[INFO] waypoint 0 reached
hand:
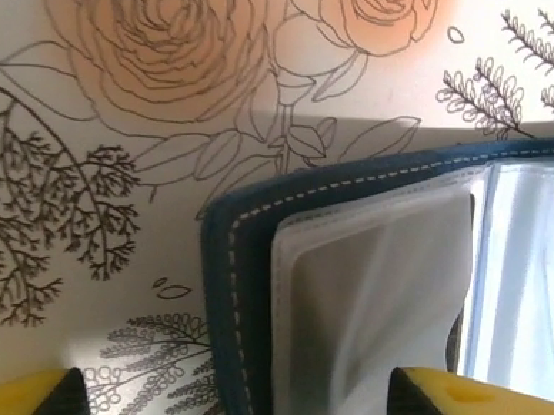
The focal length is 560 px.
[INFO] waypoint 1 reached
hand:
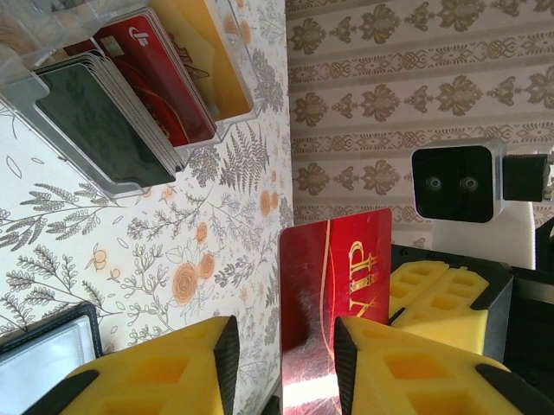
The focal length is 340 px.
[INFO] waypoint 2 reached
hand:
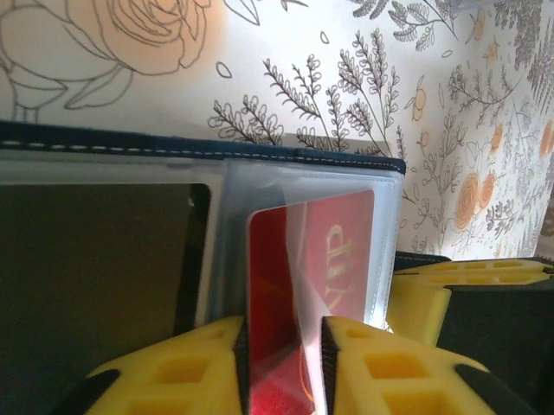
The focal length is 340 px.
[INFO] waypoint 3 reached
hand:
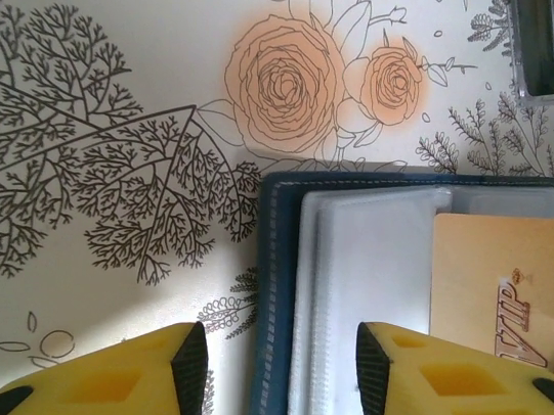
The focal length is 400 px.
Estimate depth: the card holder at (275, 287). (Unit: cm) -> 11.6 cm
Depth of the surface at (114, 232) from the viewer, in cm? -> 9.9 cm
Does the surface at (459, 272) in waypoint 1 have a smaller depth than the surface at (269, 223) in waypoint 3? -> no
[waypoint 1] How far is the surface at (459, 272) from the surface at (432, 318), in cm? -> 4.3 cm
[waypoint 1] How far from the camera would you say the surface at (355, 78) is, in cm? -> 64.7 cm
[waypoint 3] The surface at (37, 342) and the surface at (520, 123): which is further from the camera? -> the surface at (520, 123)
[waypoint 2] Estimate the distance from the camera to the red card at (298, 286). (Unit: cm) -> 9.1 cm
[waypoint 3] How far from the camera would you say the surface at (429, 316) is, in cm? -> 14.9 cm
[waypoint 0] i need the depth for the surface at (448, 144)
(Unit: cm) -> 12.2 cm
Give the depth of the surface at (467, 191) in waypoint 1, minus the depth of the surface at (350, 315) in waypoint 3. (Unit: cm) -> 4.6 cm
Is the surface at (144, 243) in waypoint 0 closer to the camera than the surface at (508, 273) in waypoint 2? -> yes
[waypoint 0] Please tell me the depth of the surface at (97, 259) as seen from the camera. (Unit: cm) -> 9.3 cm
